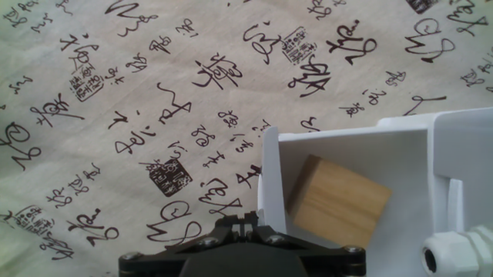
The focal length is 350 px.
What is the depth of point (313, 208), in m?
0.27
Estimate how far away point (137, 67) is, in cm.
33.1
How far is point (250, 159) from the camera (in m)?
0.34
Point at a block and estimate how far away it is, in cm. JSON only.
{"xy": [336, 200], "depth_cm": 27.4}
